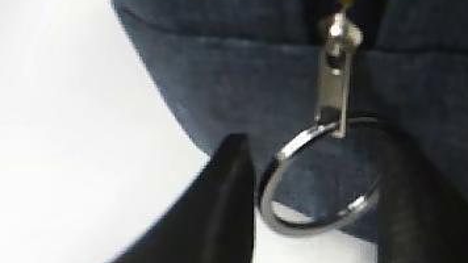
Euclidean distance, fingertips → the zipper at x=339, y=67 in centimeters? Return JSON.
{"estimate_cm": 2.6}
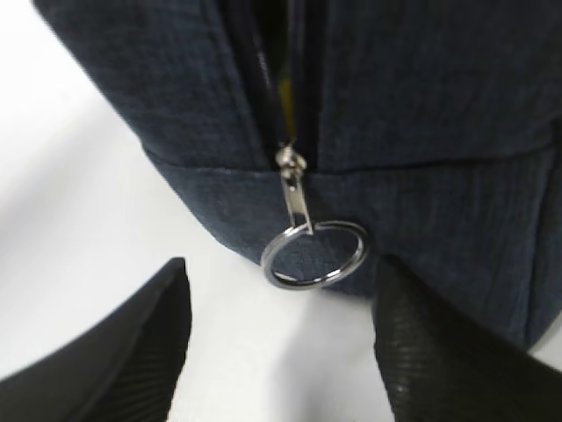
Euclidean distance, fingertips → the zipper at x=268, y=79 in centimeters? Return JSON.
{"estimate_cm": 6.1}
